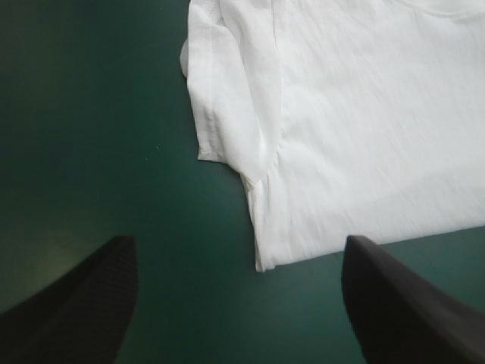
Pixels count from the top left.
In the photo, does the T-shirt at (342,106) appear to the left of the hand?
No
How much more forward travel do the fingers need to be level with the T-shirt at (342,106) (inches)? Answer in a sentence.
The approach-axis offset between the TCP and the T-shirt at (342,106) is 9.1 in.
